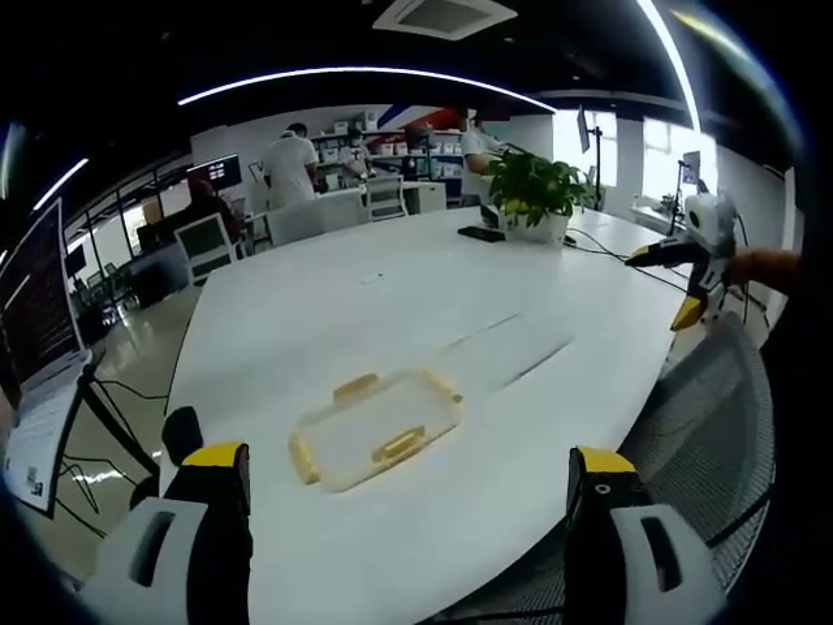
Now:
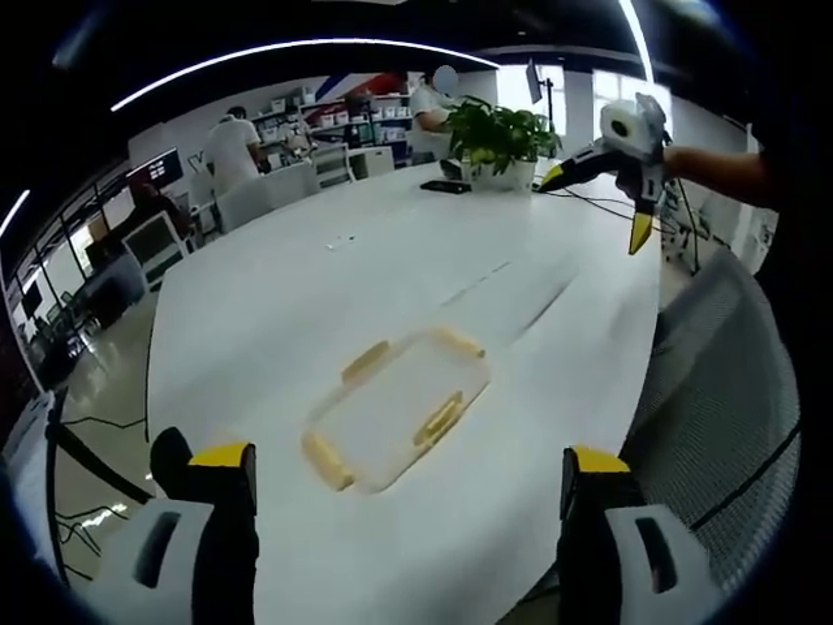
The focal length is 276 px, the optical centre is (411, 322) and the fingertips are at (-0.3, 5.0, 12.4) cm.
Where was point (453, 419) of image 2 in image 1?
[414, 449]
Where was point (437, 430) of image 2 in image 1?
[397, 454]
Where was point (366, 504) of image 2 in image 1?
[326, 500]
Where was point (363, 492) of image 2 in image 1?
[325, 491]
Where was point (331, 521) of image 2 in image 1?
[293, 506]
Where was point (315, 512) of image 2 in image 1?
[283, 497]
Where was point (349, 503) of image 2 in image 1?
[312, 496]
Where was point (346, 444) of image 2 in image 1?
[321, 450]
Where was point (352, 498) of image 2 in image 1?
[315, 493]
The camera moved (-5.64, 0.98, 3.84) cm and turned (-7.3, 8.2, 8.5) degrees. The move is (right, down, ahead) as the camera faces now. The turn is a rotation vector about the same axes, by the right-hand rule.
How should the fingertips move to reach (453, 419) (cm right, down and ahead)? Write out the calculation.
Same point in image 1: (414, 449)
Lens distortion: small
Without the rotation = (414, 449) rotated by (7.3, -8.2, -8.5) degrees = (391, 410)
Shift in x = 391 - 453 = -62 px
Pixels from centre = 391 - 411 = -20 px
Depth = (focal length * move right - pixels from centre * move ahead) / shift = (276 * (-5.64) - (-20) * 3.84) / (-62) = (-1556.64 - (-76.8)) / (-62) = -1479.84 / (-62) = 23.9 cm
Right of the camera ≈ 3.8 cm
Down from the camera ≈ 8.9 cm
From the fingertips = (right, down, depth) - fingertips = (3.8, 8.9, 23.9) - (-0.3, 5.0, 12.4) = (4.1, 3.9, 11.5) cm
Between the fingers? no
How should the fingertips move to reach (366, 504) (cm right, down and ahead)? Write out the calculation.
Same point in image 1: (326, 500)
Lens distortion: too large to triangulate
Depth by eye ≈ 18.6 cm
Right of the camera ≈ -3.7 cm
Down from the camera ≈ 14.8 cm
From the fingertips = (right, down, depth) - fingertips = (-3.7, 14.8, 18.6) - (-0.3, 5.0, 12.4) = (-3.4, 9.8, 6.2) cm
Between the fingers? no
